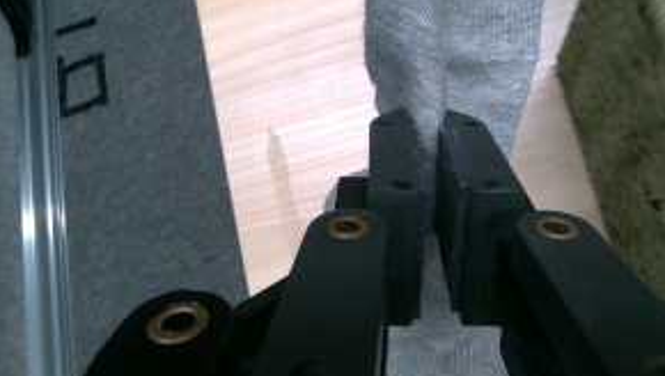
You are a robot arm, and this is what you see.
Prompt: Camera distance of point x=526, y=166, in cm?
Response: 25.1

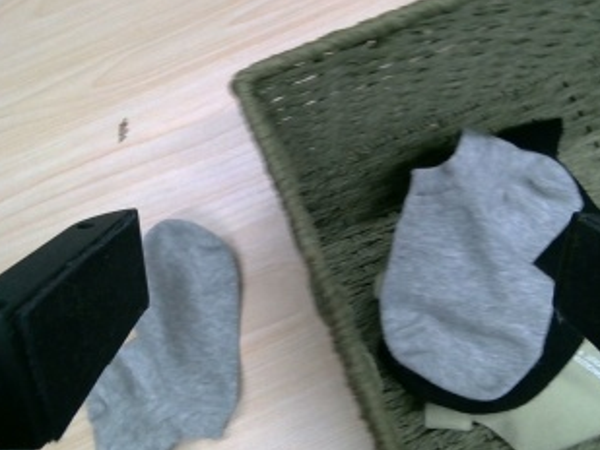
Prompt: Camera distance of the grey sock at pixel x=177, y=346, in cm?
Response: 24.9

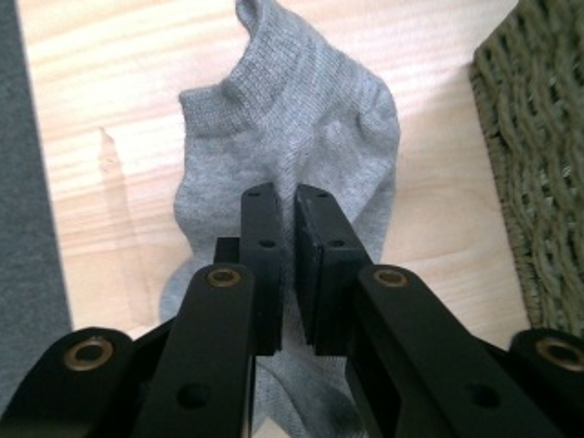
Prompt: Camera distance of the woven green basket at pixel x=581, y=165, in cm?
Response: 12.6

